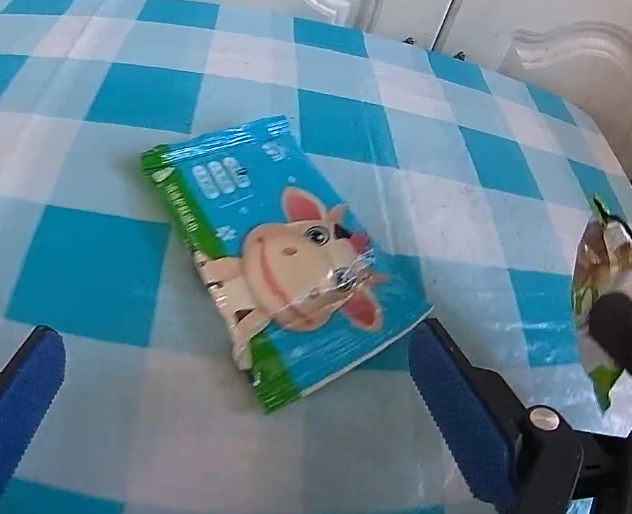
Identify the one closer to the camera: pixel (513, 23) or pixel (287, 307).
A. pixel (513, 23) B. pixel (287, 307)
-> B
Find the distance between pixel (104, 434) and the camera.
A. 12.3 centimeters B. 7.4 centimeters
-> A
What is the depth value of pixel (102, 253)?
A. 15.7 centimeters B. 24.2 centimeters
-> A
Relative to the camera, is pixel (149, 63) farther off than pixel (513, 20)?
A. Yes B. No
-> B
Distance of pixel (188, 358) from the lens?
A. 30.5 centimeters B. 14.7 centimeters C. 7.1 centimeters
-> B
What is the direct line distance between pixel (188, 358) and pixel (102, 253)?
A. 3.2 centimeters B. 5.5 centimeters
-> B
